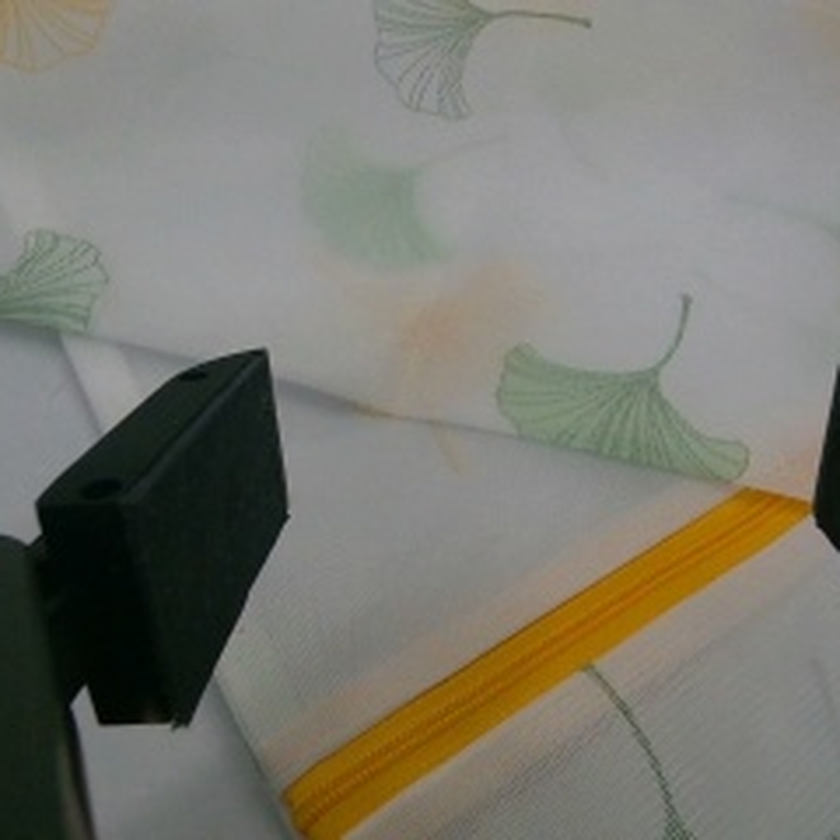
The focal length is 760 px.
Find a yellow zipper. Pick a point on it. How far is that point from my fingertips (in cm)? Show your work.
Where the fingertips would meet: at (568, 434), depth ≈ 11.2 cm
Yellow zipper: at (421, 736), depth ≈ 13.3 cm
Forward = object depth - fingertip depth = 13.3 - 11.2 = 2.1 cm
Right of the fingertips ≈ -2.4 cm
Down from the fingertips ≈ 5.3 cm
Straight-line distance = √(forward² + right² + down²) = √(2.1² + (-2.4)² + 5.3²) = 6.2 cm
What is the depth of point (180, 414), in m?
0.08
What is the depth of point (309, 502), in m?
0.16
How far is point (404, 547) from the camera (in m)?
0.15
